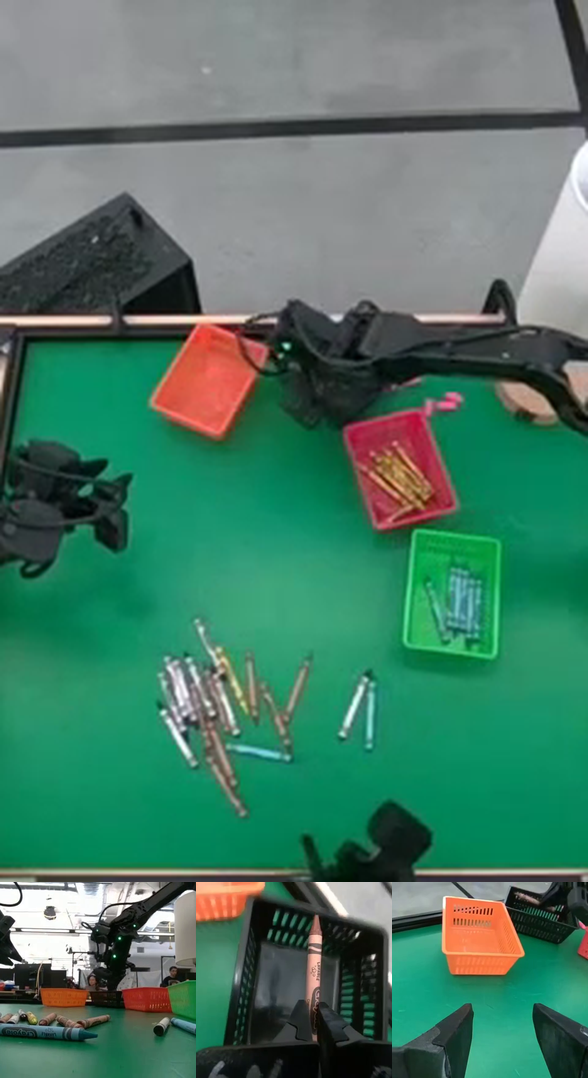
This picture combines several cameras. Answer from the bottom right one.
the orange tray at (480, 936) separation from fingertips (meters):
0.26
